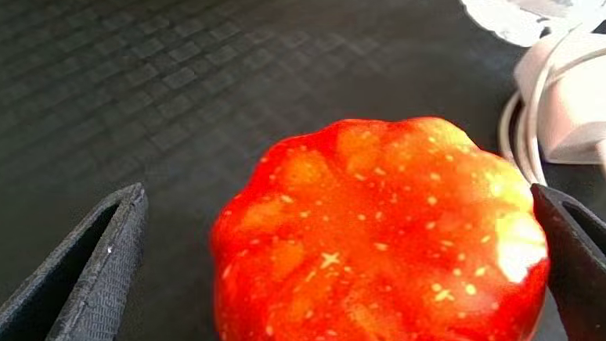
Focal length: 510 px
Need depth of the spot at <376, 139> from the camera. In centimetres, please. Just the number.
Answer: 11.9
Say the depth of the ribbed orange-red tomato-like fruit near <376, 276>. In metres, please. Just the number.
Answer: 0.099
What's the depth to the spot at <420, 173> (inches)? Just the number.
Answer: 4.3
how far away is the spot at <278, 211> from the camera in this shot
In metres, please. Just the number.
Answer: 0.113
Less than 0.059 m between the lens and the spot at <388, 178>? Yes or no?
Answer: no
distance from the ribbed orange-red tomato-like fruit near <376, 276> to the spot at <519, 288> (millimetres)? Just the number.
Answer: 27
